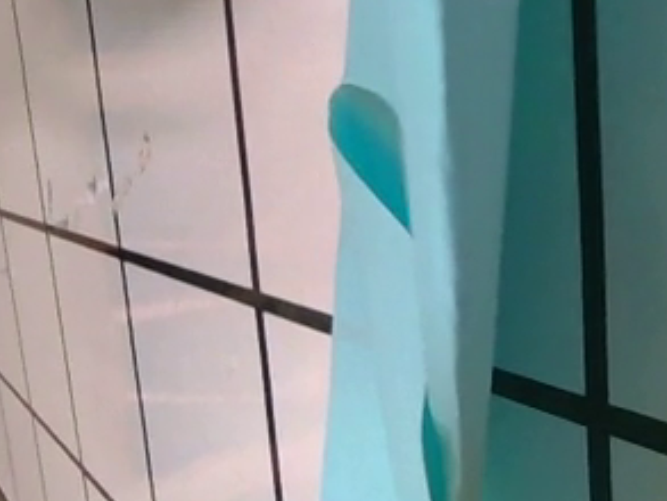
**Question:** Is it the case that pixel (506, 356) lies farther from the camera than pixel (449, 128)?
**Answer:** Yep.

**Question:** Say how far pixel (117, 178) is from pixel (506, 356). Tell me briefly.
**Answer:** 7.0 inches or so.

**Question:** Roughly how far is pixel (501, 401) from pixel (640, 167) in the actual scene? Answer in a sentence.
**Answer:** It's about 1.7 inches.

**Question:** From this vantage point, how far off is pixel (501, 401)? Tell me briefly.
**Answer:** Maybe 4.8 inches.

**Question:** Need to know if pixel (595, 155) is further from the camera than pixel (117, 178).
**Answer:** Nope.

